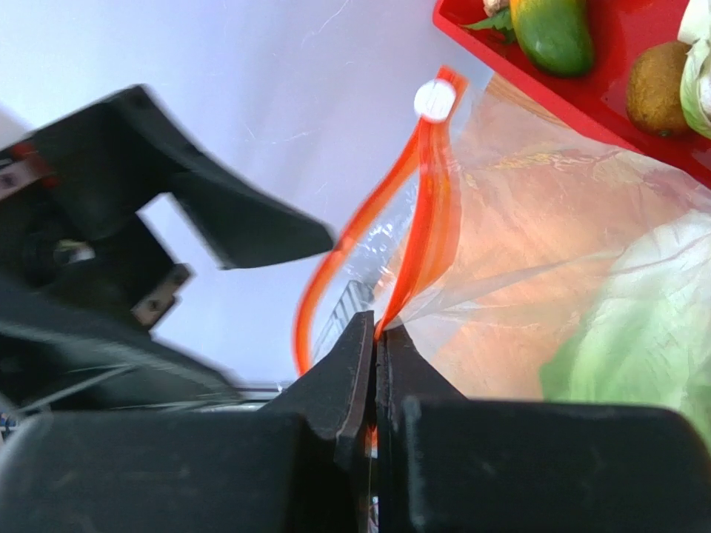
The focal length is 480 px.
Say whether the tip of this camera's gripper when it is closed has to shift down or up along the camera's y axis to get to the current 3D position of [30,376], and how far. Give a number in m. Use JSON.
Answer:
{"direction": "down", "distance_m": 0.022}

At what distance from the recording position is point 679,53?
1.059 ft

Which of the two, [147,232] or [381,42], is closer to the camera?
[147,232]

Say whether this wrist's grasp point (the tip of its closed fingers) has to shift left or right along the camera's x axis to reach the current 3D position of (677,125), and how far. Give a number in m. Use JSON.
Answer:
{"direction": "right", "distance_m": 0.220}

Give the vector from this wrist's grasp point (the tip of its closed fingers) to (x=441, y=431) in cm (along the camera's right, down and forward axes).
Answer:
(0.0, -0.5, -11.7)

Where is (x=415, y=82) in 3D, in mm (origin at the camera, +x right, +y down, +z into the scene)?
(76, -230, 591)

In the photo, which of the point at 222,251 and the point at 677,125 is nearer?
the point at 222,251

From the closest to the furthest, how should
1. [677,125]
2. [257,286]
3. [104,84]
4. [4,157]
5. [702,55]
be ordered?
[4,157], [702,55], [677,125], [104,84], [257,286]

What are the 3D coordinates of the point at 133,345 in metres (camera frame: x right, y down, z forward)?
(-0.072, 0.025, 0.157)

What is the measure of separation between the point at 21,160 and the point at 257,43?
38.2cm

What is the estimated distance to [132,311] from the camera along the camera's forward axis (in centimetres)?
22.1

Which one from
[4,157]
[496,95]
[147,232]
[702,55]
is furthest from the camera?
[496,95]

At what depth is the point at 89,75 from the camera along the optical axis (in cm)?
49.8

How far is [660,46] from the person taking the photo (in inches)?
13.21

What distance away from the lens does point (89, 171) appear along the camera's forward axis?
0.696ft

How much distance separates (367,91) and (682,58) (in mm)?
347

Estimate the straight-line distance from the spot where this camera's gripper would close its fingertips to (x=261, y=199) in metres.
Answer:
0.10

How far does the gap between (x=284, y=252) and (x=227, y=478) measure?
207 mm

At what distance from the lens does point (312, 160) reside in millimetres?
634

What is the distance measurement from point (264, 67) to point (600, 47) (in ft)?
1.14

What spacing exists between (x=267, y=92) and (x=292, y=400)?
0.54 m

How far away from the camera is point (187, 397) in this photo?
16.4 cm

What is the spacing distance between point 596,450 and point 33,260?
0.22 meters

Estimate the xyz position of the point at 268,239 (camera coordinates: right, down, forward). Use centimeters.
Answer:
(-4.2, -1.3, 23.5)

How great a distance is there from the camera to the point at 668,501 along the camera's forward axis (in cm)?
2.9

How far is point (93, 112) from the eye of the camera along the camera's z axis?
8.58 inches
